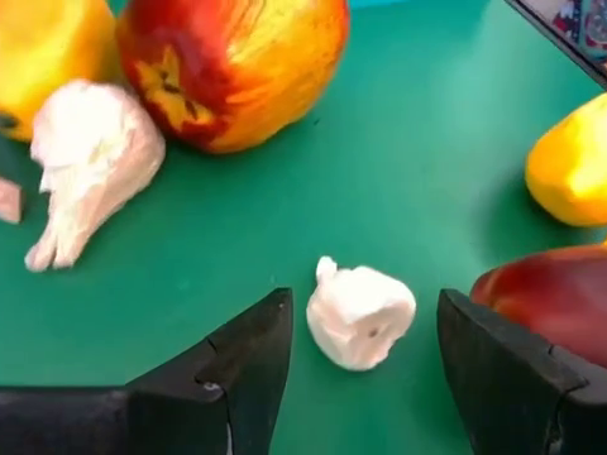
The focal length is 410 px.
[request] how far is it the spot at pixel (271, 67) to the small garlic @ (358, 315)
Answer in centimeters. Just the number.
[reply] 8.5
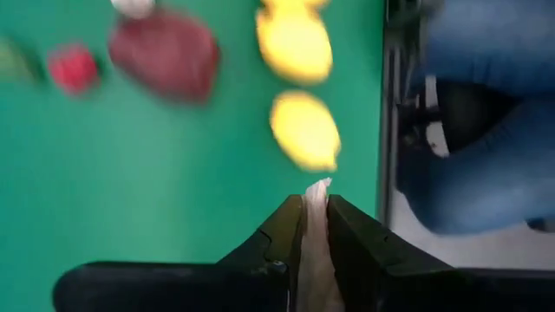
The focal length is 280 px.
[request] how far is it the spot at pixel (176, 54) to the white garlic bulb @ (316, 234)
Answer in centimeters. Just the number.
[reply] 15.6
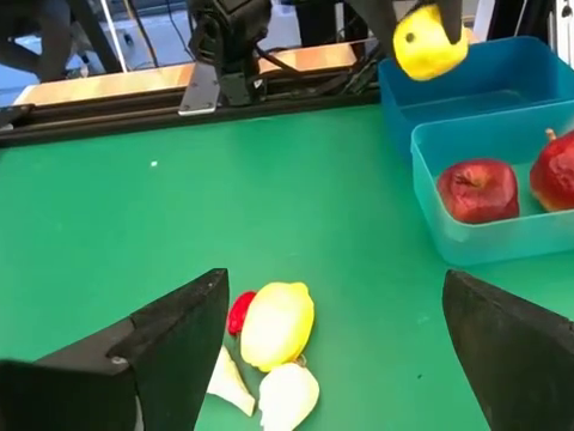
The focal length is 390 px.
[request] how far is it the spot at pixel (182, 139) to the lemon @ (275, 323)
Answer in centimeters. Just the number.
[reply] 32.8
